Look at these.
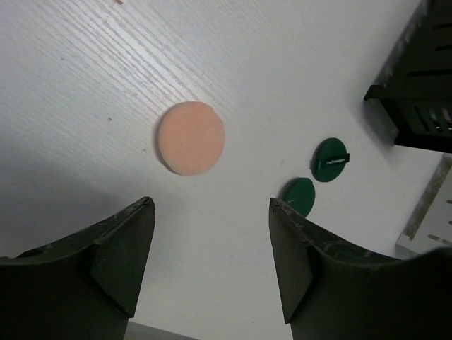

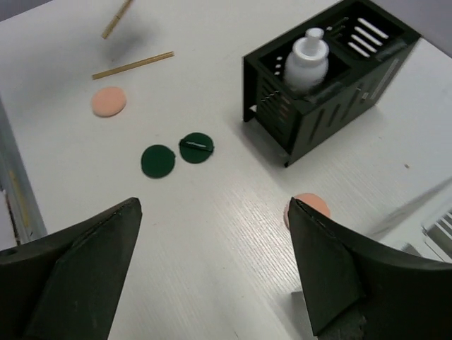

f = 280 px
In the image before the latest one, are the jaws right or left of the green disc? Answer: left
